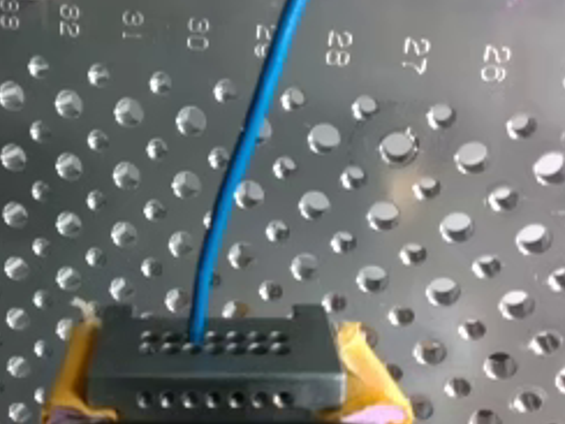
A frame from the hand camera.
### How much is the distance from the surface at (100, 304) to the surface at (246, 341)?
about 5 inches

### How far does the surface at (246, 341) lie from the point of view of this shot?
about 4 inches

### distance the surface at (499, 126) and the surface at (258, 364)
about 5 inches

### Give me the range from the camera to the surface at (153, 47).
about 8 inches

### Along the viewing direction, how far away is the surface at (258, 364)?
about 4 inches

### Which one is farther, camera-wise: the surface at (100, 304) or the surface at (499, 126)?
the surface at (100, 304)

### How far does the surface at (181, 209) lie from the point of view of this shot?
about 9 inches

### Work out how far the surface at (114, 209) is from the camera's viewpoint.
about 9 inches

